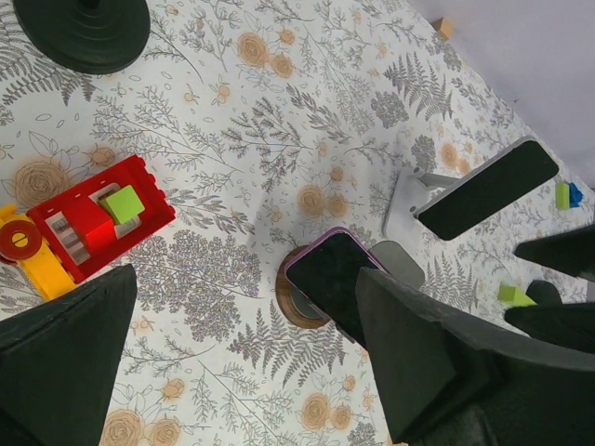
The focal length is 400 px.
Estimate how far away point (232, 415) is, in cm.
39.6
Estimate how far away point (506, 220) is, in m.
0.68
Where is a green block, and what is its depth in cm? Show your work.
Location: (123, 204)
Endpoints: (109, 213), (136, 196)
Apparent size = √((136 − 109)² + (213 − 196)²) = 32 px
Actual size ≈ 2.6 cm
Depth = focal length × actual size / apparent size = 400 × 2.6 / 32 = 32.5 cm
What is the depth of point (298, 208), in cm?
45.7
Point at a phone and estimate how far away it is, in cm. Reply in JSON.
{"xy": [323, 271], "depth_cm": 36.2}
